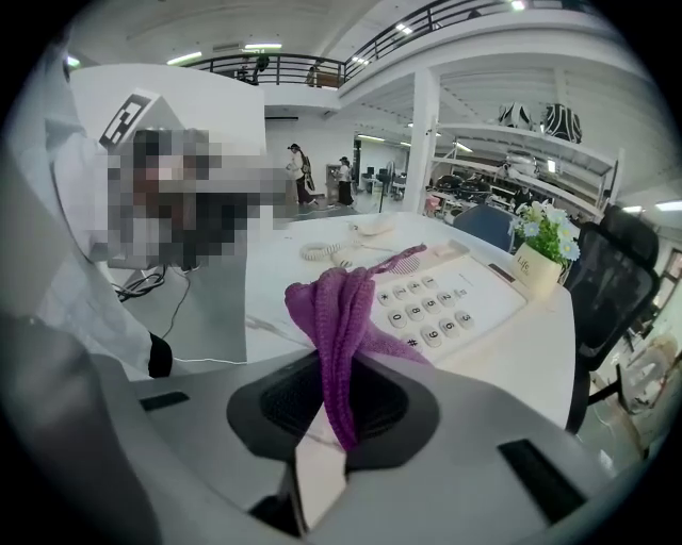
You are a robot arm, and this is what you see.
Q: Check whether the distance from the camera to the keypad is below 30 cm.
A: Yes
Q: The spot at (299,130) — depth (centimetres)?
A: 356.8
